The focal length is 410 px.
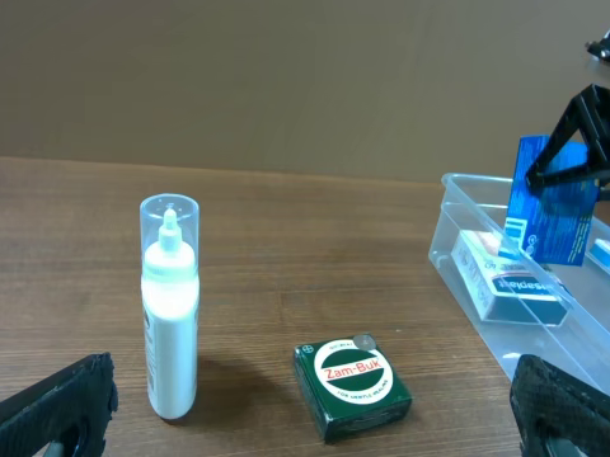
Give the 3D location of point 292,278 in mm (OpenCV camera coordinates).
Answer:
(-12, 49, 406)

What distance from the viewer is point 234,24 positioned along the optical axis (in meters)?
0.52

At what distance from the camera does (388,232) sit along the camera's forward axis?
512 mm

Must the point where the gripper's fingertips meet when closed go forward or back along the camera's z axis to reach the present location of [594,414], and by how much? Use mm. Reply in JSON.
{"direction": "back", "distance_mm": 28}

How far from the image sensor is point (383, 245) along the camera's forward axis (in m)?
0.49

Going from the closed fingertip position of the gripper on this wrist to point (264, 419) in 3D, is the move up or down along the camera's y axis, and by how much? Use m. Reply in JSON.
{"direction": "down", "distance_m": 0.092}

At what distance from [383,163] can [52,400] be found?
0.61 meters

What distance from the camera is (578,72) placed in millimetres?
622

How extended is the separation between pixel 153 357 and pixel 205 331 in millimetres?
97

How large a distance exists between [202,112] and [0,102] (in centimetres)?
24.4

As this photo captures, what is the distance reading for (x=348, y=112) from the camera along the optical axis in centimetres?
59.8

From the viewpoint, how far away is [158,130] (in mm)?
568

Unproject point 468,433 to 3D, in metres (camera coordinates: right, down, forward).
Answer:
(0.114, 0.143, 0.281)

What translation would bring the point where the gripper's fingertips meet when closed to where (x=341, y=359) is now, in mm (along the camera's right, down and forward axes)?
(24, 59, 195)

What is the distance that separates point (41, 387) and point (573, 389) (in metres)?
0.10

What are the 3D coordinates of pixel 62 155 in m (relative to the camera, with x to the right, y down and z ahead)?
(-0.327, -0.099, 0.564)

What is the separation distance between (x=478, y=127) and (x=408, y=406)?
506mm

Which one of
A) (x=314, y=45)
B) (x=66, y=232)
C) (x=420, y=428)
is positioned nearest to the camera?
(x=420, y=428)

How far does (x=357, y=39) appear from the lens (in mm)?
549

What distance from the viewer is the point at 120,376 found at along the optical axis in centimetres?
28.5

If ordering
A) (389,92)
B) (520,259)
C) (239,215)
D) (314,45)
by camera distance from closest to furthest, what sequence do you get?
(520,259) < (239,215) < (314,45) < (389,92)

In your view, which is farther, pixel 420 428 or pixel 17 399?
pixel 420 428

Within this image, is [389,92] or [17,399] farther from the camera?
[389,92]

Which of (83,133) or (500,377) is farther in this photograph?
(83,133)

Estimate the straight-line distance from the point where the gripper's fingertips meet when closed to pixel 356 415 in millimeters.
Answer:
187

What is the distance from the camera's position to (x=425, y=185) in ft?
2.17

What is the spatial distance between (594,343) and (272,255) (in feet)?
0.94
